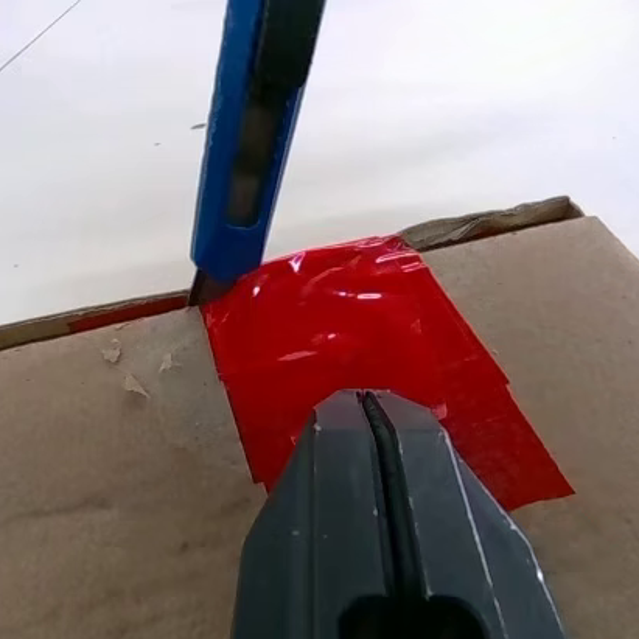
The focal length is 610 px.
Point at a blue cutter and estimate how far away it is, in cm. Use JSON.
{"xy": [269, 34], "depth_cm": 9.3}
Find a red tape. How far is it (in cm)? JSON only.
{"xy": [356, 314], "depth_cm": 11.7}
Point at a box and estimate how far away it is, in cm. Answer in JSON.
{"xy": [76, 501], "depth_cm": 10.0}
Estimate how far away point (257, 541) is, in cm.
6.8
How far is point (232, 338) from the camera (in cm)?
11.4
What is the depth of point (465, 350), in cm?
11.6
